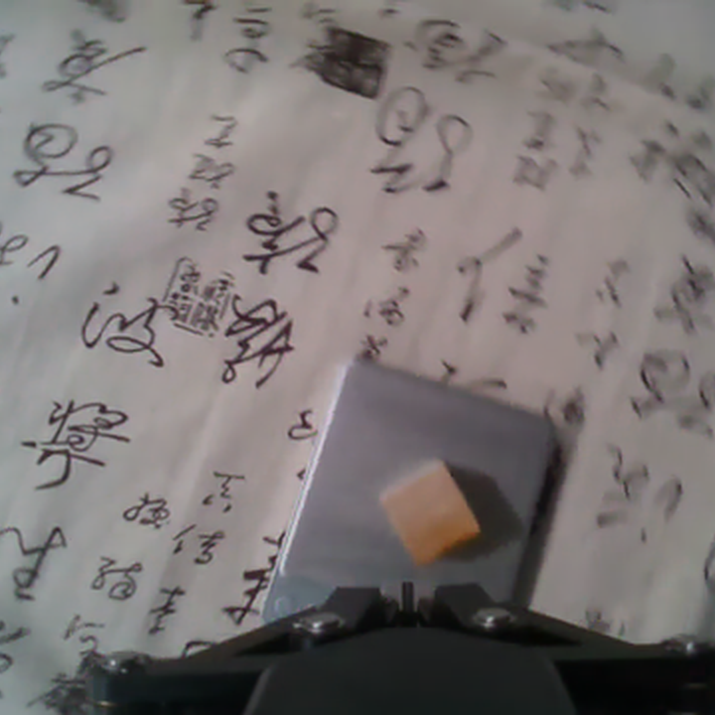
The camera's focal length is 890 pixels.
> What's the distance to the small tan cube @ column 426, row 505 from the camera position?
The camera is 371 millimetres from the small tan cube @ column 426, row 505.
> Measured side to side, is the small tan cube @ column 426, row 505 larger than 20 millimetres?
Yes
